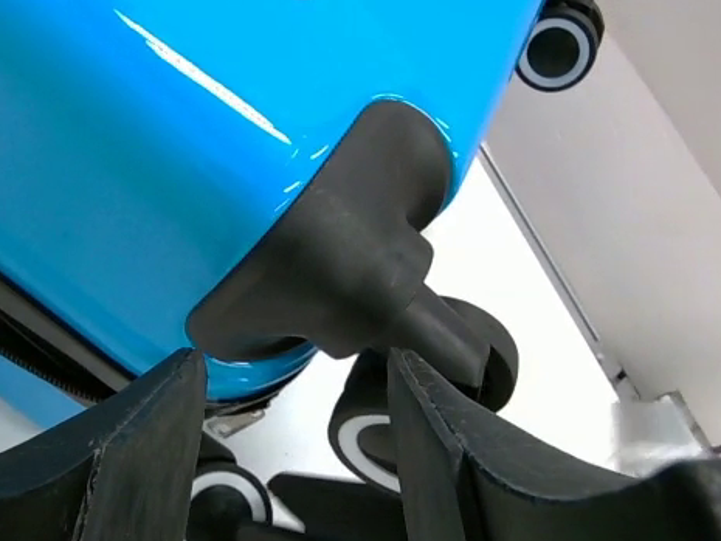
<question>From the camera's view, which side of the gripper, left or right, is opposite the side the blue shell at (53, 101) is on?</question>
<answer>Right</answer>
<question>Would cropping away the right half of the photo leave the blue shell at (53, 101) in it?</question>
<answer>Yes</answer>
